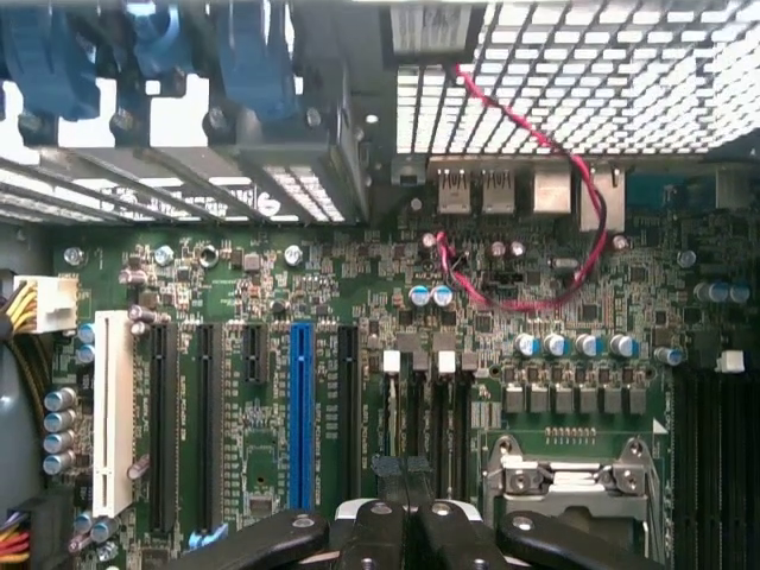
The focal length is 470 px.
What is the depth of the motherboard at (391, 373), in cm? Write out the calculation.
Real size ≈ 27.5 cm
Endpoints: (53, 375), (673, 372)
Size in pixels = √((673 − 53)² + (375 − 372)²) = 620 px
Depth = focal length × real size ÷ size in pixels = 470 × 27.5 ÷ 620 = 20.8 cm
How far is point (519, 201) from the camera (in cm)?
19.2
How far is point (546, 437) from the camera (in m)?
0.202
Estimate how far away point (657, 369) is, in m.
0.201
